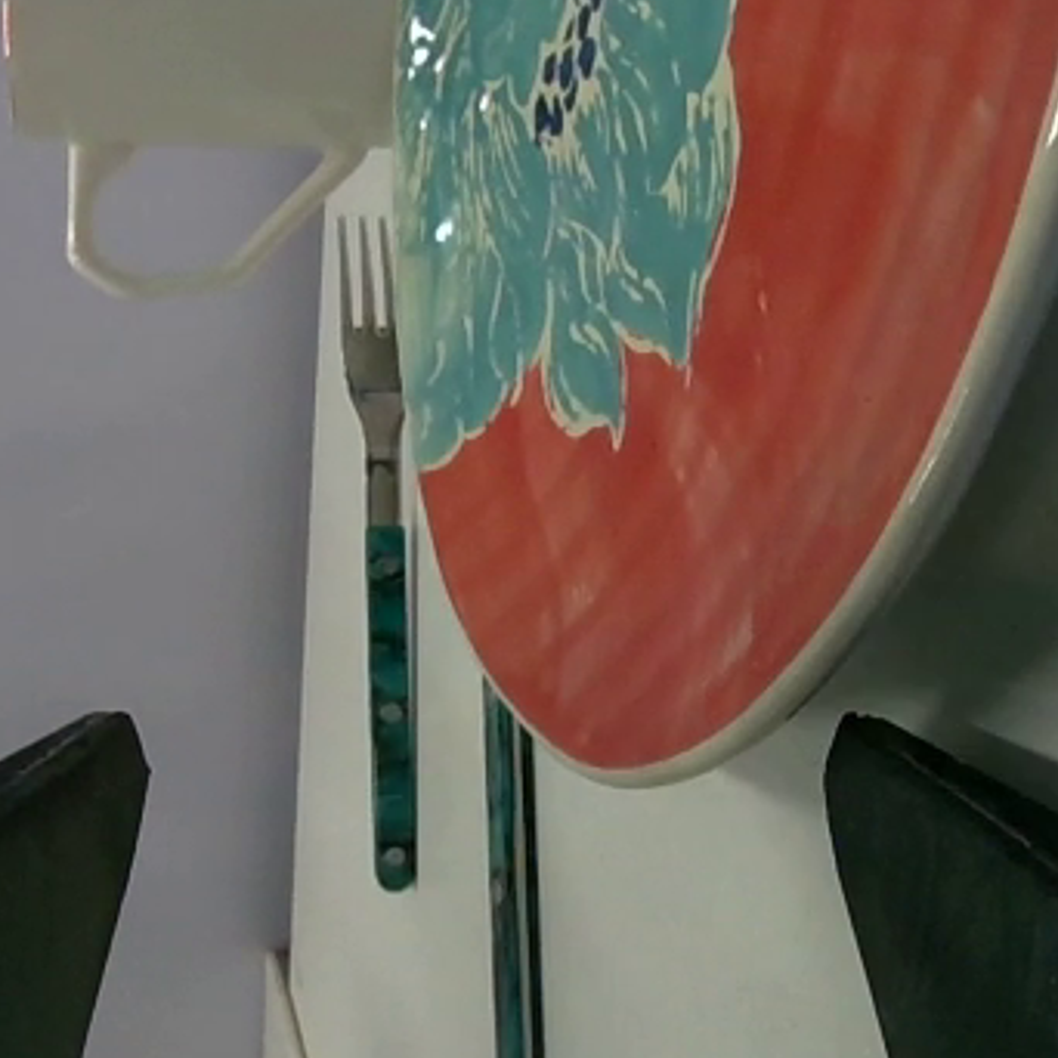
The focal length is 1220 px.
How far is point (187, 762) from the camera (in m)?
0.621
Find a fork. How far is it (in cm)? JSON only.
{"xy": [388, 713], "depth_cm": 38.1}
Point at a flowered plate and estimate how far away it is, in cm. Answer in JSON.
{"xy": [753, 119], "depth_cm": 16.8}
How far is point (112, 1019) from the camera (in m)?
0.656
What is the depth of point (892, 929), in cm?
12.4
